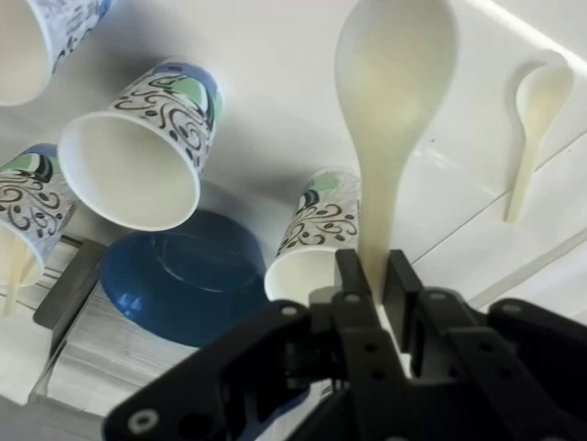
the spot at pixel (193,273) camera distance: 50.2 cm
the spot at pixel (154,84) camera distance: 29.1 cm
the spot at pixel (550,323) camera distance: 11.5 cm
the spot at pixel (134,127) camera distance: 31.8 cm
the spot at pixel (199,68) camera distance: 33.4 cm
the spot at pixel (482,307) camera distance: 48.0 cm
